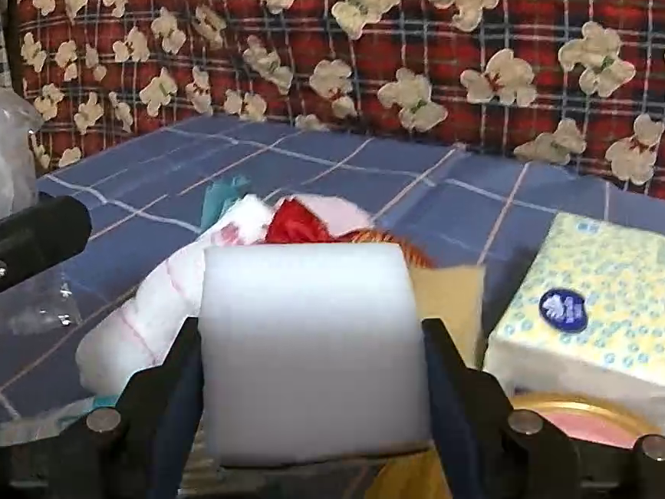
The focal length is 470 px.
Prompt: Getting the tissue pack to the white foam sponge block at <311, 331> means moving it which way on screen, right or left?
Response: Left

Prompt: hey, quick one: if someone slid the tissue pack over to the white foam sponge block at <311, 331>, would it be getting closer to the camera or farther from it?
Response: Closer

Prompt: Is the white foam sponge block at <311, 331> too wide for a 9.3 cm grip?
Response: No

